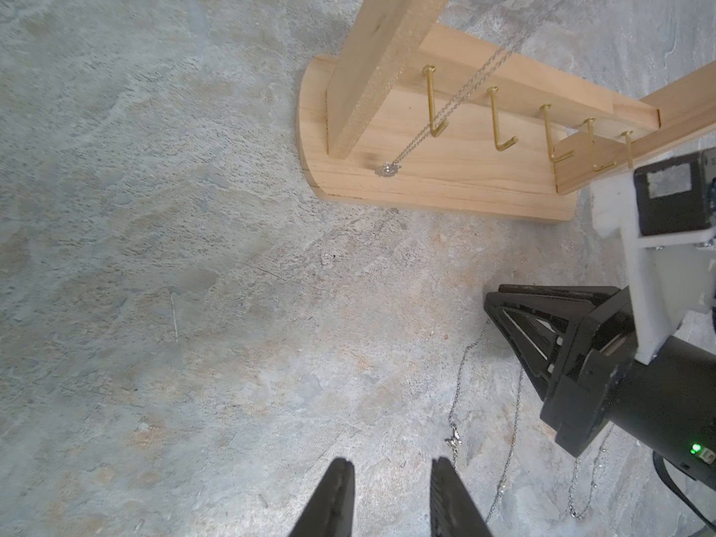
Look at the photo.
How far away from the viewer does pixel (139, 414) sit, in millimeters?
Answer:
170 mm
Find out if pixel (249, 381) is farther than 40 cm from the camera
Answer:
no
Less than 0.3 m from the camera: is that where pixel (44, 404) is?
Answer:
yes
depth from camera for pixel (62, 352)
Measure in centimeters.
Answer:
16 cm
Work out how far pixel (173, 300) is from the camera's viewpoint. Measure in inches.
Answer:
7 in
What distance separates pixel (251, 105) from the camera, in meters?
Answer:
0.21 m
